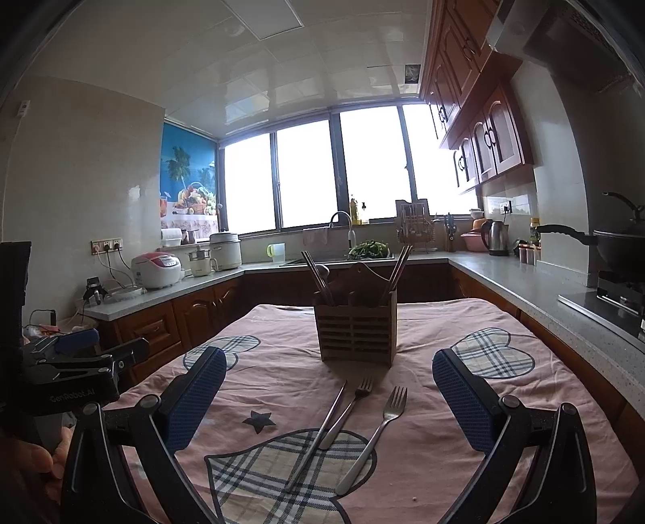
Query: By how much does the camera's distance to the spot at pixel (x=429, y=298) exceed its distance to the spot at pixel (x=331, y=350)? Use feet.
Result: 3.3 feet
Query: what is distance between the spot at pixel (x=191, y=107) and the spot at pixel (x=175, y=143)
Use feet.
Result: 1.3 feet
Query: Judge whether the spot at pixel (x=250, y=250) lies more than 5.2 feet away from the camera. Reply YES or NO.
Result: YES
Query: nearer the camera? the spot at pixel (x=124, y=340) or the spot at pixel (x=175, y=143)
Result: The spot at pixel (x=124, y=340)
